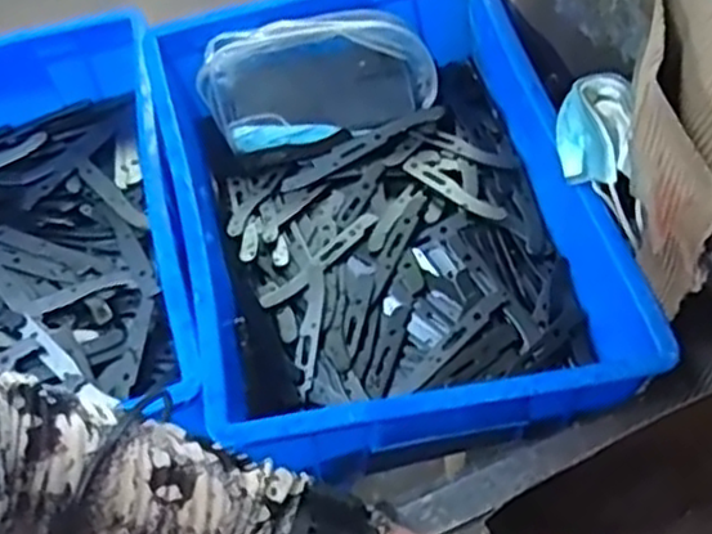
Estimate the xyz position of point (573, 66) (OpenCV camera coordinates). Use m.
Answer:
(0.165, -0.152, 0.624)

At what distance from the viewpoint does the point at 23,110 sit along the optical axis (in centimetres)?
80.7

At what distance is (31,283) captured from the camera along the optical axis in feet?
2.33

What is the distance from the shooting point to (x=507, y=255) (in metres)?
0.67

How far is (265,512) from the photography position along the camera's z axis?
322mm

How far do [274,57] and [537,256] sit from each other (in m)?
0.29

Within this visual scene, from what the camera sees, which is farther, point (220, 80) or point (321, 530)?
point (220, 80)

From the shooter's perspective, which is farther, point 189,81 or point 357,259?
point 189,81

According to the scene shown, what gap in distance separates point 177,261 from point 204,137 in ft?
0.74

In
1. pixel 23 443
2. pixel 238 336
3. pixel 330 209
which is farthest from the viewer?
pixel 330 209

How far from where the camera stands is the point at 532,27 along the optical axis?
681 mm

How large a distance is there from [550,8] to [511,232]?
6.94 inches

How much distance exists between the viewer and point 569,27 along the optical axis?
613mm

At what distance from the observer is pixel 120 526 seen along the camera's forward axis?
305 millimetres

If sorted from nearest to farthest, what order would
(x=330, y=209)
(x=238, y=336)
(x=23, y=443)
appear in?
(x=23, y=443) → (x=238, y=336) → (x=330, y=209)

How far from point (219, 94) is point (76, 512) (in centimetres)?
49.8

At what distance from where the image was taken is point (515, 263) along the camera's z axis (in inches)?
26.26

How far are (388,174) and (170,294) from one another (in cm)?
23.3

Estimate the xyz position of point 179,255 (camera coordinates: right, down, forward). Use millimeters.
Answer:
(-126, -8, 604)

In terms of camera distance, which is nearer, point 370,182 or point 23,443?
point 23,443

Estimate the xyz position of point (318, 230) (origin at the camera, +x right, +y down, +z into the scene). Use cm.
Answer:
(-3.2, -3.1, 71.0)

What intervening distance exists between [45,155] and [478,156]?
407mm

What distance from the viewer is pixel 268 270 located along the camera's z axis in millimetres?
681
